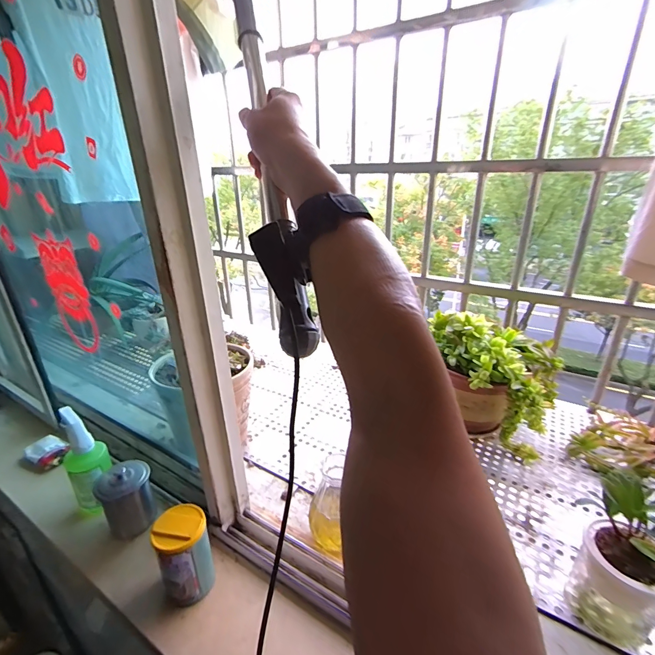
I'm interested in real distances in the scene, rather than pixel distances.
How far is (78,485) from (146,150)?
0.559 m

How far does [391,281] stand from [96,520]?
2.195 ft

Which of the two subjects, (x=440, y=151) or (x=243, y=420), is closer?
(x=243, y=420)

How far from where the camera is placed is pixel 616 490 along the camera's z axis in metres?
0.483

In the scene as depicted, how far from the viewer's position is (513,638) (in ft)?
0.489

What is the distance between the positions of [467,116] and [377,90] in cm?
25.2

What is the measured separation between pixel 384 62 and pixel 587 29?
43.1 cm

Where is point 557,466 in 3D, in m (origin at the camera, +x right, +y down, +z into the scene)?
(0.505, 0.305, 0.783)

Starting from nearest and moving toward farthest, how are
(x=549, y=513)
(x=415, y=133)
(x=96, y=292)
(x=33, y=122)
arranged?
(x=33, y=122), (x=549, y=513), (x=415, y=133), (x=96, y=292)

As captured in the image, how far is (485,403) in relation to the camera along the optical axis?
79.0 centimetres

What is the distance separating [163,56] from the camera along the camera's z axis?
1.133ft

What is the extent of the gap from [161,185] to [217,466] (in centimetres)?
39.2

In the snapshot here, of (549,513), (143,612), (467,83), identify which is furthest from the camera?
(467,83)

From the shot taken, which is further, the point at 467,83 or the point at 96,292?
the point at 96,292

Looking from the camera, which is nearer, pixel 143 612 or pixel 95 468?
pixel 143 612

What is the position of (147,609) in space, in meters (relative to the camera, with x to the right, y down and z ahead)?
(-0.238, 0.374, 0.473)

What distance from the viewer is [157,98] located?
353 millimetres

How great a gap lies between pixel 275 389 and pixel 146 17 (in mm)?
860

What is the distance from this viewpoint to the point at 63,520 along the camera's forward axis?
1.988ft

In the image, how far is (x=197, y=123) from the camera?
1.209 meters

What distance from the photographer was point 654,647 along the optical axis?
19.01 inches

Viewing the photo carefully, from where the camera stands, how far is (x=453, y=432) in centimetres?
19.3

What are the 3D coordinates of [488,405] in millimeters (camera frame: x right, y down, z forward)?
(352, 171, 779)
